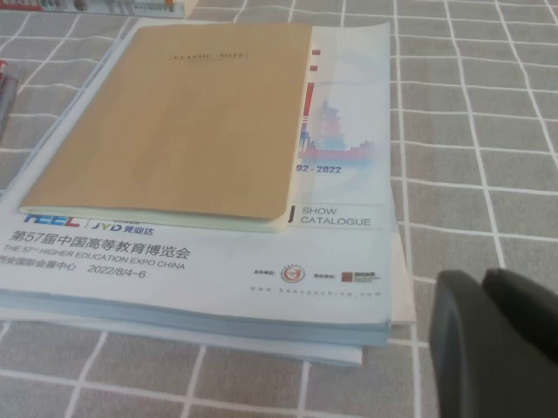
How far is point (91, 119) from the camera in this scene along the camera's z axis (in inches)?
13.14

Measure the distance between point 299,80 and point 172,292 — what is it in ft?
0.597

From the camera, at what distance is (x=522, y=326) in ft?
0.291

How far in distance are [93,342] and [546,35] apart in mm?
442

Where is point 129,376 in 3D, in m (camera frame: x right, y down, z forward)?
(-0.062, 0.071, 0.233)

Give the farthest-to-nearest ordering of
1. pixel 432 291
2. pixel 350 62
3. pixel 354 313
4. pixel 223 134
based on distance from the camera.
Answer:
pixel 350 62 > pixel 223 134 > pixel 432 291 > pixel 354 313

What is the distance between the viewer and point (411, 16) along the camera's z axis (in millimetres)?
492

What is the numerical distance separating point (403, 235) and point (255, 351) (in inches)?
4.24

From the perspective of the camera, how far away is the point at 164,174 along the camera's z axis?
0.290 meters

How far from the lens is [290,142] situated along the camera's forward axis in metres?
0.310

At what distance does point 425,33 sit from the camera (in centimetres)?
46.6

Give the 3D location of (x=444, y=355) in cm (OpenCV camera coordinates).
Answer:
(3.6, 2.9, 11.0)

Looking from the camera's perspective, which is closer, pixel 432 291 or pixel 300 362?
pixel 300 362

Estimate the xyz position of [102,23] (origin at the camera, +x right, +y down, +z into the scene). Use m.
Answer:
(-0.154, -0.175, 0.484)

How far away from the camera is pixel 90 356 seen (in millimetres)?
240

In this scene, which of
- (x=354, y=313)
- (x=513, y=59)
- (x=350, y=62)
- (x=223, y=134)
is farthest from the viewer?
(x=513, y=59)

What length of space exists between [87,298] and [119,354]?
0.030 m

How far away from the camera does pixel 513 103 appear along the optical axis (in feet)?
1.262

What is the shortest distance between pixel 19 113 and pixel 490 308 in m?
0.374

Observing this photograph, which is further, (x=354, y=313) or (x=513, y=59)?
(x=513, y=59)

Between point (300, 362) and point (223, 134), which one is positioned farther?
point (223, 134)

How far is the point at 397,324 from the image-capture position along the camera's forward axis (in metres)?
0.249

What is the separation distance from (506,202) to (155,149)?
207mm
